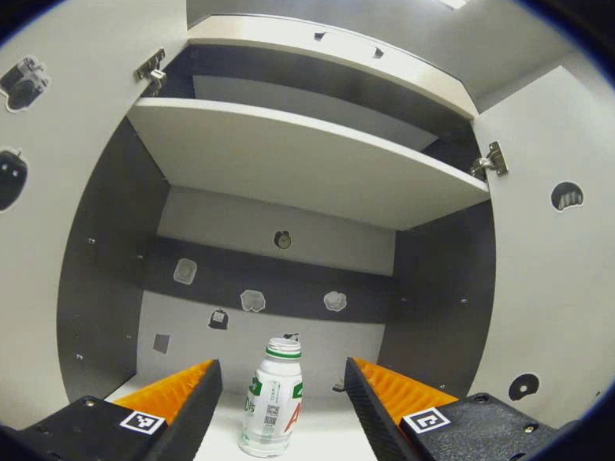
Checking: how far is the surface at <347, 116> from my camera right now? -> The distance between the lens and the surface at <347, 116> is 0.428 m.
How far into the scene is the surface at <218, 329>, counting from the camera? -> The camera is separated from the surface at <218, 329> by 0.405 m.
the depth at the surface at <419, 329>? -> The distance from the camera to the surface at <419, 329> is 0.389 m.
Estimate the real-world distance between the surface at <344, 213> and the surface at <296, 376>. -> Straight-line distance, the surface at <344, 213> to the surface at <296, 376>: 0.352 m.
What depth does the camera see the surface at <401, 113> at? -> In camera coordinates, the surface at <401, 113> has a depth of 0.386 m.
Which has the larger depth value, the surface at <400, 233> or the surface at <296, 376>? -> Of the two, the surface at <400, 233> and the surface at <296, 376>, the farther is the surface at <400, 233>.
